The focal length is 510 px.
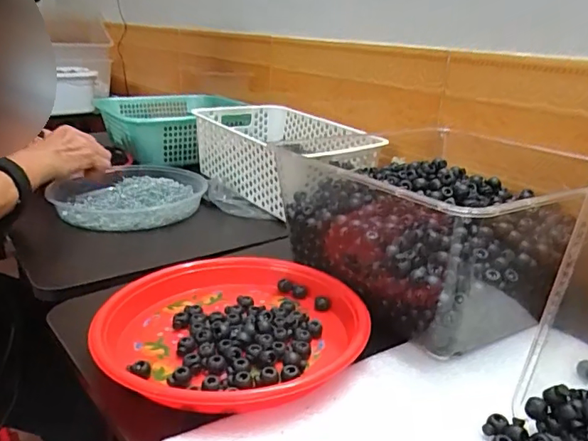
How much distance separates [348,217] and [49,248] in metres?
0.422

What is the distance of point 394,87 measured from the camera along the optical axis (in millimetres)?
806

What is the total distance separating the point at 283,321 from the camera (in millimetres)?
466

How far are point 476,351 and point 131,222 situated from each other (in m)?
0.475

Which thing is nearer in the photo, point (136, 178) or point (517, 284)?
point (517, 284)

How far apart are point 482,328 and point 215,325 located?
0.236 metres

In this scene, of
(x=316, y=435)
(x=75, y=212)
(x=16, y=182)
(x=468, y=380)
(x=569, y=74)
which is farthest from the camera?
(x=75, y=212)

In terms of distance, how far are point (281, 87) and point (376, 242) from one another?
0.651m

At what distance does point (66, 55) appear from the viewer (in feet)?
5.388

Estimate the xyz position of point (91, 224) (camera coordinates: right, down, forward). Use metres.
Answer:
(-0.281, 0.005, 0.705)

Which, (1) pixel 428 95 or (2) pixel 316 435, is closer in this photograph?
(2) pixel 316 435

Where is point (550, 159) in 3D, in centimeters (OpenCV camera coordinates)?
(30.6, -7.3, 60.6)

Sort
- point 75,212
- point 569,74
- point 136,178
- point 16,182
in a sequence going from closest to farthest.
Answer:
point 569,74 → point 16,182 → point 75,212 → point 136,178

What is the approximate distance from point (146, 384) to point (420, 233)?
27.0cm

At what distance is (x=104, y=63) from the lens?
1616mm

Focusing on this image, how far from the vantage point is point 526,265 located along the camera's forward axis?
0.445m

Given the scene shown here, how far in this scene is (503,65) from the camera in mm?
627

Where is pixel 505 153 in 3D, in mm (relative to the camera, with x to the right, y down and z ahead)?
(273, -87, 654)

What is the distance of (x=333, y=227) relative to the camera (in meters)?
0.523

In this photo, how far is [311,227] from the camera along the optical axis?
22.00 inches

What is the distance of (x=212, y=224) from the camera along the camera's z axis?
0.753 meters

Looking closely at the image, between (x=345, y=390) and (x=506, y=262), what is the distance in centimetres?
18.3

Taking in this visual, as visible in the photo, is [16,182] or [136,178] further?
[136,178]
